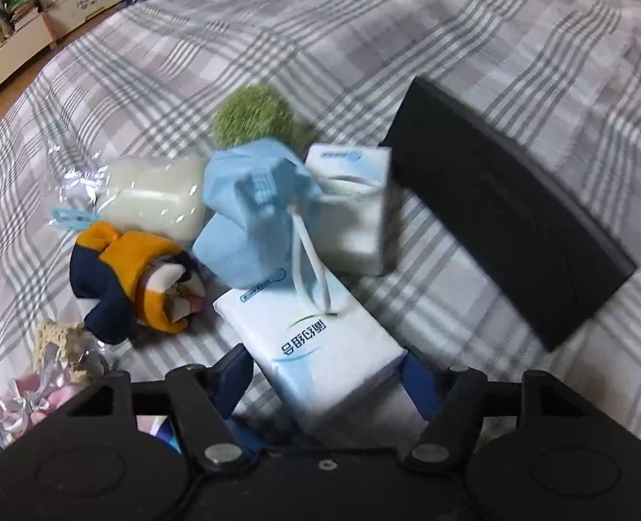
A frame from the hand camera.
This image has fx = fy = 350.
how far away is the point at x=77, y=159 from the camera in this shot
Answer in millimetres.
about 260 mm

How far is the point at x=286, y=375 from me, looking through this camera? Answer in millimetres.
about 120 mm

If I drew a straight line from the point at x=101, y=263 to the point at x=77, y=159, how long would it be? Answer in millimetres.
about 170 mm

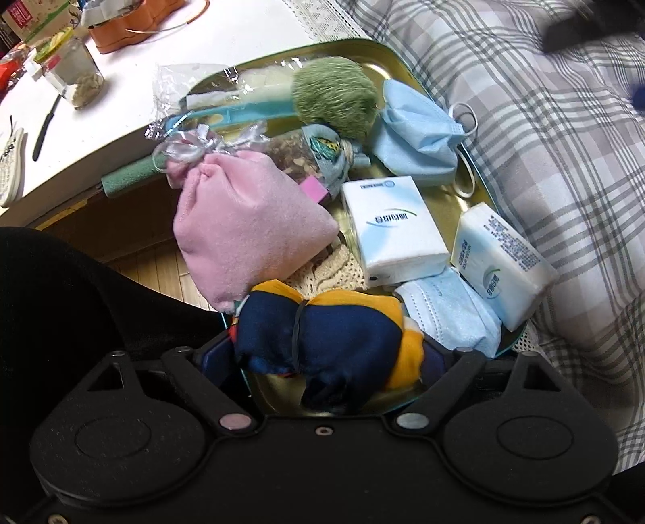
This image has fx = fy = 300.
how far away is the point at x=117, y=78 from the camera in this shot
Answer in millimetres.
about 288 mm

How far is the point at x=348, y=283 from me, looking through this camera? Answer in millimetres.
about 180 mm

If I drew a straight line from the point at x=232, y=241 to the point at x=432, y=174, how long would it be? Answer in millimetres.
about 145 mm

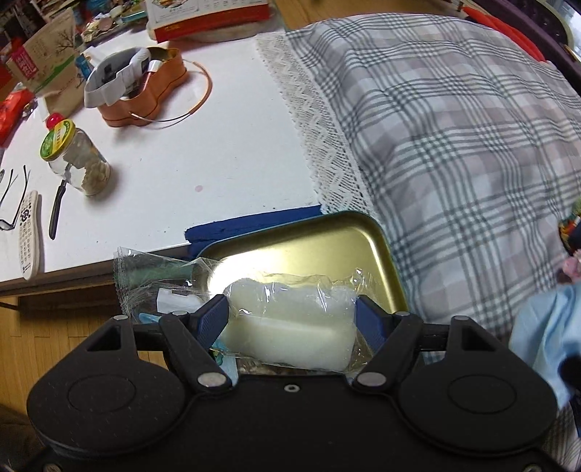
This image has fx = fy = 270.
how far away is the point at x=479, y=139 from the camera in this shot
Answer in millimetres.
about 256 mm

How far is the point at x=335, y=122 from me, looking through this camera? Answer in millimetres.
about 353 mm

If I drew a straight line from the point at x=492, y=305 to the point at x=218, y=125, how long would it be? Answer in millimetres.
about 416 mm

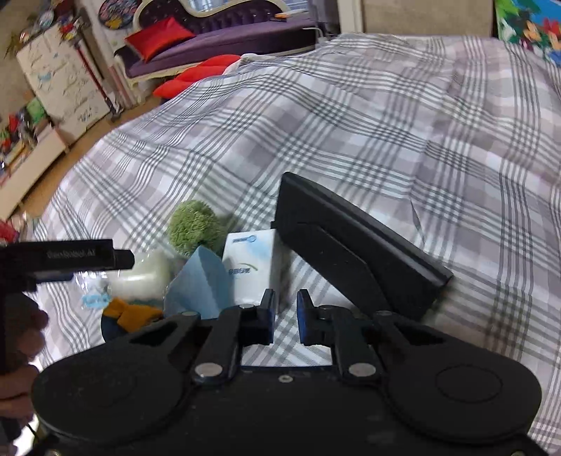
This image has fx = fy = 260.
how far away is the point at x=169, y=125 from the camera in this shot
Answer in millimetres.
about 429 mm

How far is the point at x=433, y=210 from me, looking through this camera? Answer in millimetres.
about 236 mm

If I drew a straight line from the point at x=278, y=39 to the point at x=433, y=210, how long would it be? Answer in millimetres.
about 1097 mm

